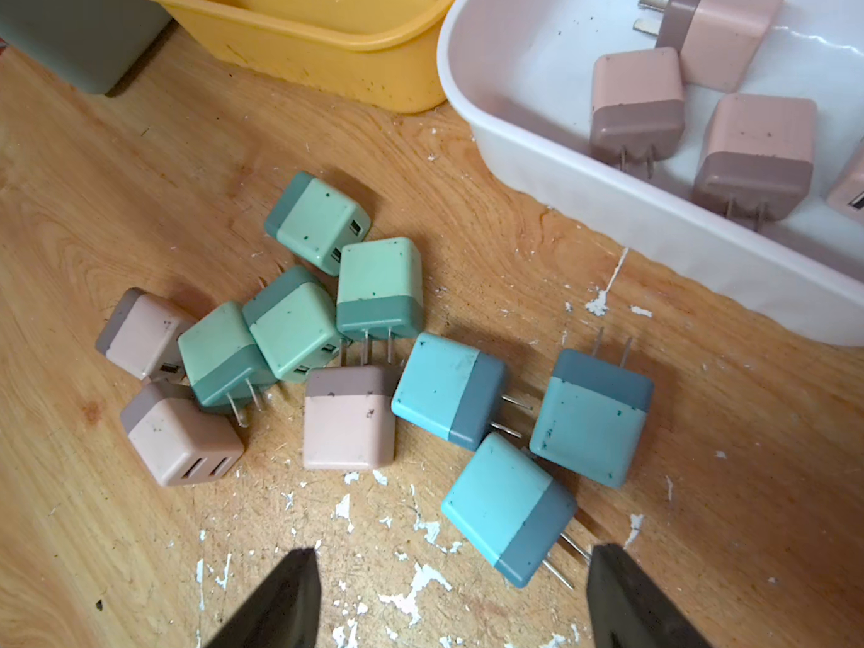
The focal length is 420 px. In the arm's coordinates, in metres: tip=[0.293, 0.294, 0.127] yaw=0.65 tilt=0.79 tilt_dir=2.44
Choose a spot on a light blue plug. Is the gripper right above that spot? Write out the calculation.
Light blue plug: at (505, 505)
Where the gripper would land: (500, 524)
Error right in the image ≈ 0.003 m
Error up in the image ≈ 0.007 m
Image right, in the arm's axes = (cos(yaw), sin(yaw)) = (cos(0.65), sin(0.65)) = (0.796, 0.605)
Image up, in the arm's axes = (-sin(yaw), cos(yaw)) = (-0.605, 0.796)
Move = error right × image right + error up × image up = 0.003 × (0.796, 0.605) + 0.007 × (-0.605, 0.796) = (-0.002, 0.007) m
Target = tip + move = (0.293, 0.294) + (-0.002, 0.007) = (0.291, 0.301) m
Length of the move = √((-0.002)² + 0.007²) = 0.007 m
Lined up (within 0.02 m)? 0.007 < 0.02, so yes
